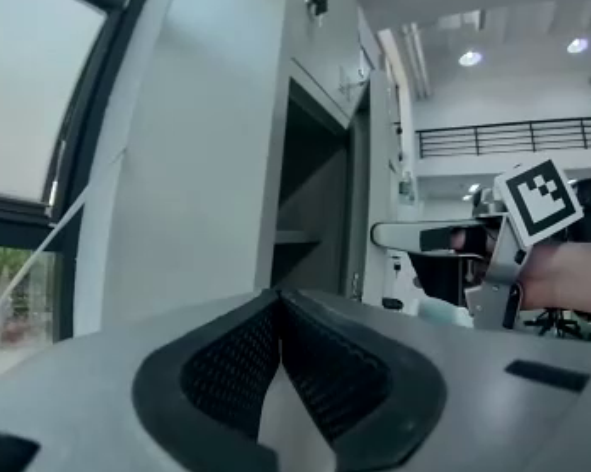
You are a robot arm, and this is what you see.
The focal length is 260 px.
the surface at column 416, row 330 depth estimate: 8.5 centimeters
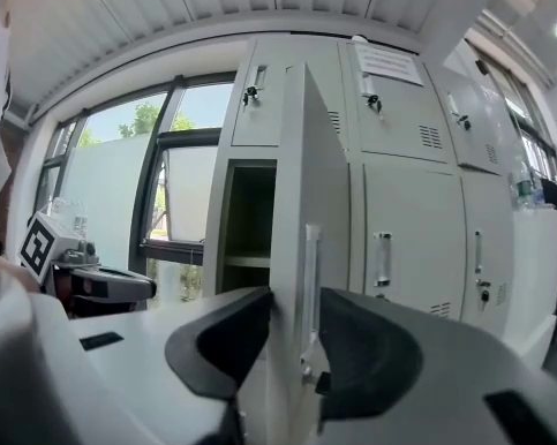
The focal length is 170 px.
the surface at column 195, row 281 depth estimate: 120.7 centimeters
